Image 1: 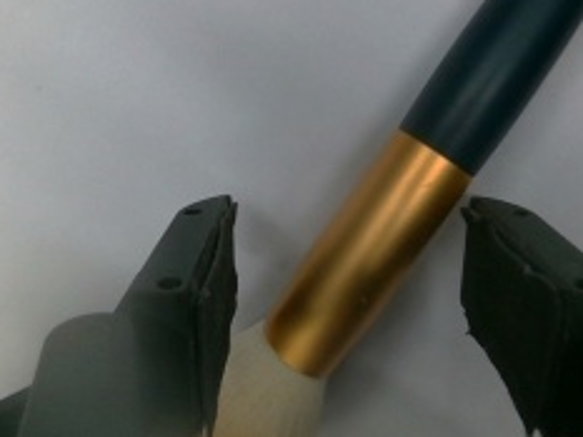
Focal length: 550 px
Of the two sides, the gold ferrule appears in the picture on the right.
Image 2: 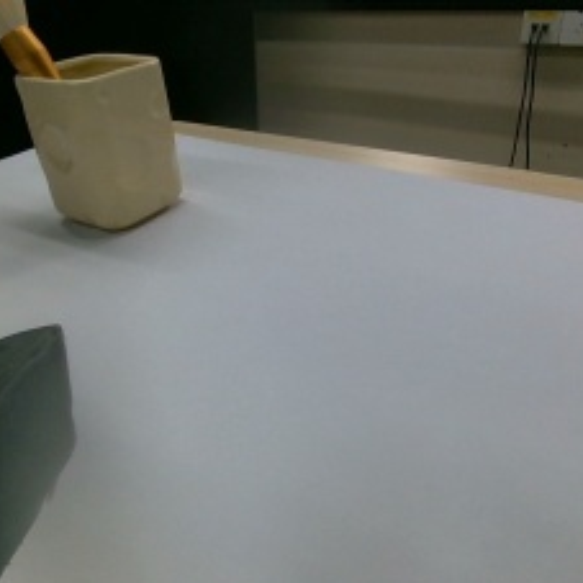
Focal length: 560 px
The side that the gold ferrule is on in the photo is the left.
